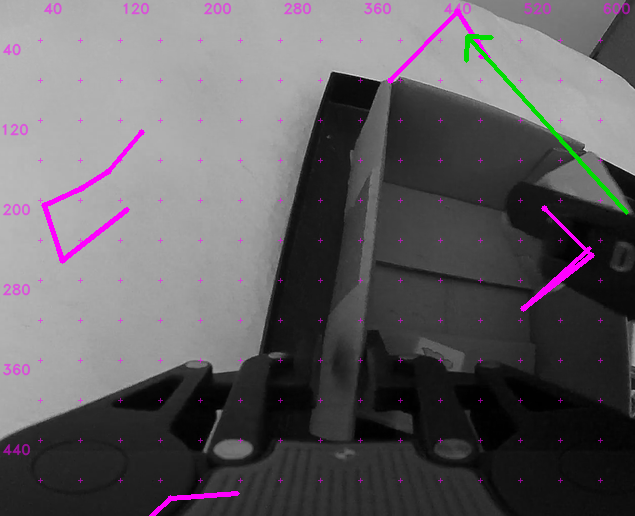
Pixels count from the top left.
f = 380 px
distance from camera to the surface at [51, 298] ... 8.2 inches
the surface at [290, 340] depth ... 8.5 inches
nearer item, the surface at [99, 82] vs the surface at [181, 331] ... the surface at [181, 331]
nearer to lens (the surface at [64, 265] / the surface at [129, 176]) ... the surface at [64, 265]
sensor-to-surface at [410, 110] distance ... 8.1 inches
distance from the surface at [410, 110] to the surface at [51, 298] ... 10.4 inches
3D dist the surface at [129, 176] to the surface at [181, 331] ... 5.1 inches
